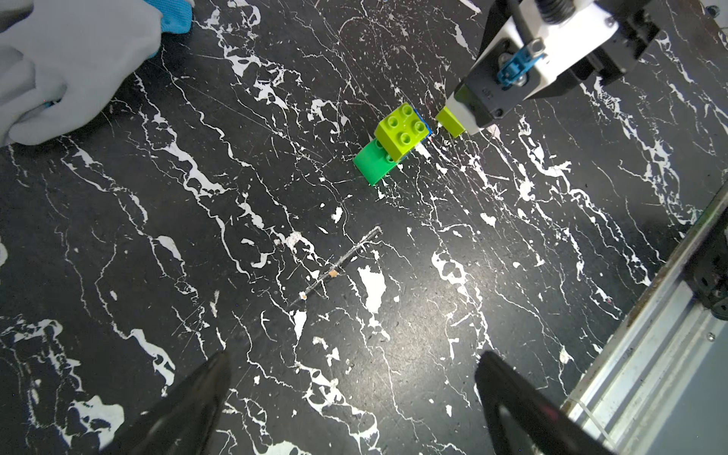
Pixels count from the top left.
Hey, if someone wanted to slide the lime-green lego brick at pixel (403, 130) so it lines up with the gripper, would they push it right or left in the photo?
Left
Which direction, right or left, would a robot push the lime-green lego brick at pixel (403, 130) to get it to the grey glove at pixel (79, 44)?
Left
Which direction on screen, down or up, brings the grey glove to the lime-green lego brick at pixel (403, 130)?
Down
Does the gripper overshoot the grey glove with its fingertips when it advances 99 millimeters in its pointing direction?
No
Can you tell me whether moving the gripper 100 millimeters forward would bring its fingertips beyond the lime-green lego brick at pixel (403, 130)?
No
